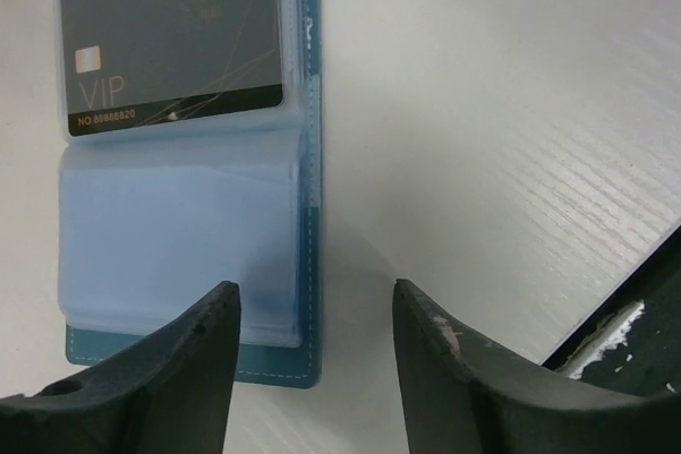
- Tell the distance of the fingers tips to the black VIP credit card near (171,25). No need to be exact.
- ~0.10 metres
